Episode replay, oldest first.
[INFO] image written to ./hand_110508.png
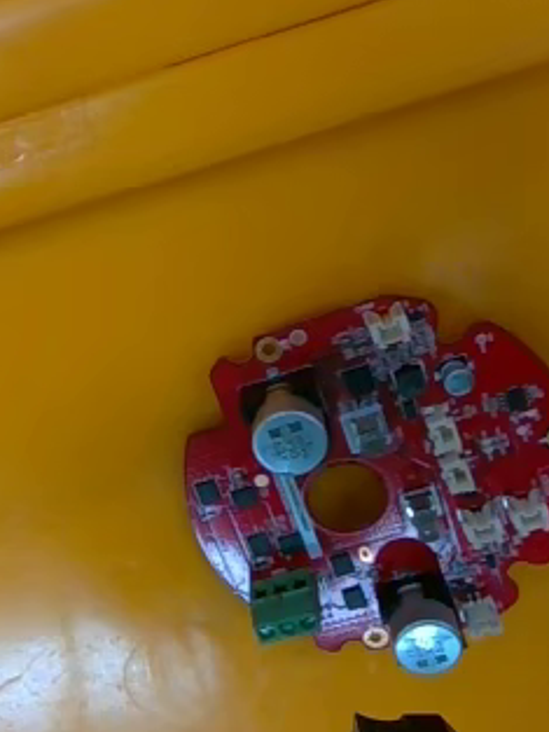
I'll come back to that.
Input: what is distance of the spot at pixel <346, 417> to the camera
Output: 8.4in or so.
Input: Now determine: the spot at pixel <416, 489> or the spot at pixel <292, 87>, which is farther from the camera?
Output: The more distant is the spot at pixel <416, 489>.
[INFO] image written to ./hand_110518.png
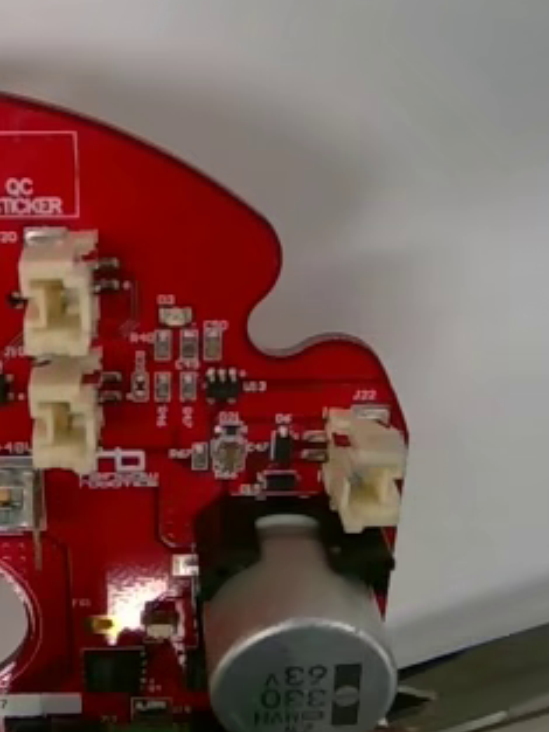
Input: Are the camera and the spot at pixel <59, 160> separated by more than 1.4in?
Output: Yes.
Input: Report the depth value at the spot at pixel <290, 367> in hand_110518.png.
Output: Somewhere near 3.5in.
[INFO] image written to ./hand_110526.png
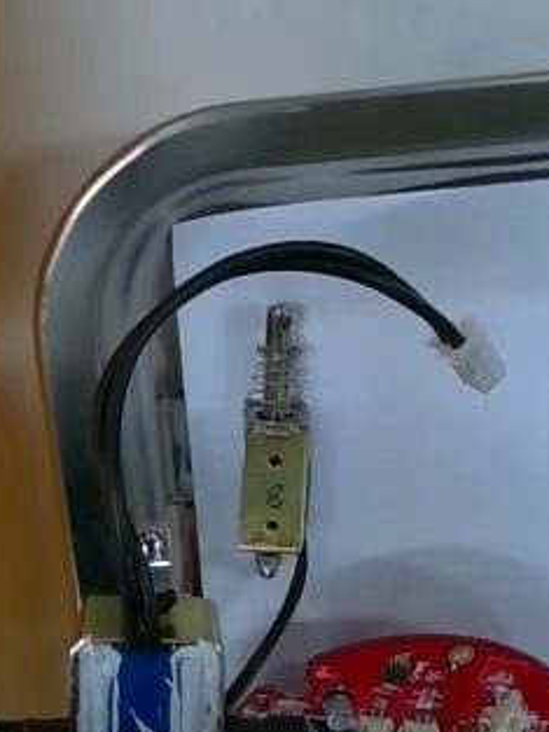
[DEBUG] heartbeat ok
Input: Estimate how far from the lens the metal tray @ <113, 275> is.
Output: Maybe 6.4in.
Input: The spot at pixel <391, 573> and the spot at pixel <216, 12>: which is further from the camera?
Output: Looks like the spot at pixel <391, 573>.
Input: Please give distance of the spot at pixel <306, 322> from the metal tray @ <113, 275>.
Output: Estimated: 2.0in.
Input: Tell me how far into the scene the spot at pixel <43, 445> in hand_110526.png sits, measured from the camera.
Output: Maybe 7.7in.
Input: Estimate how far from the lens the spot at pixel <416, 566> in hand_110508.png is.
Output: About 9.1in.
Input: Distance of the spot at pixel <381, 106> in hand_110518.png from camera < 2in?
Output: No.
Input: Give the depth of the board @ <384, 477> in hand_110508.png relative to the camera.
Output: Approximately 8.7in.
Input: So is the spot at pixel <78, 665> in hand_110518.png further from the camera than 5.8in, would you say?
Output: No.
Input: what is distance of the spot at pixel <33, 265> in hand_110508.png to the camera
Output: About 7.7in.
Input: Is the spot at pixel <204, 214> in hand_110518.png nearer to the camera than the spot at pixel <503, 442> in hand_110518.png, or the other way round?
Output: the spot at pixel <204, 214> in hand_110518.png
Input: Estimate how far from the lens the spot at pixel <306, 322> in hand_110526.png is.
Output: Approximately 7.8in.
